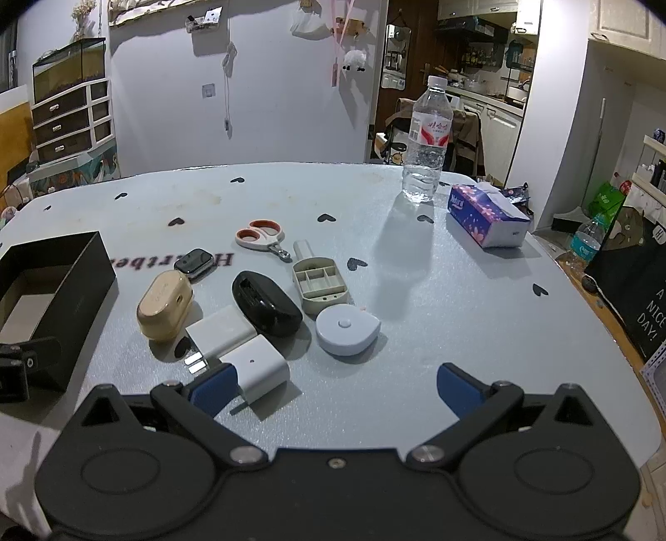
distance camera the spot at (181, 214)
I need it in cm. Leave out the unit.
44.3
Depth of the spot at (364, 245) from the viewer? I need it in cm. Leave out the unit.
40.6
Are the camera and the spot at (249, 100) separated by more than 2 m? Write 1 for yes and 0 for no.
0
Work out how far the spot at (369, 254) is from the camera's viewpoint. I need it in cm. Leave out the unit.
39.1
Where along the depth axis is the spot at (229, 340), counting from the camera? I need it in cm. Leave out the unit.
23.9
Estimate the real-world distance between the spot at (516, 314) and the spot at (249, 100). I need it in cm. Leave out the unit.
120.4
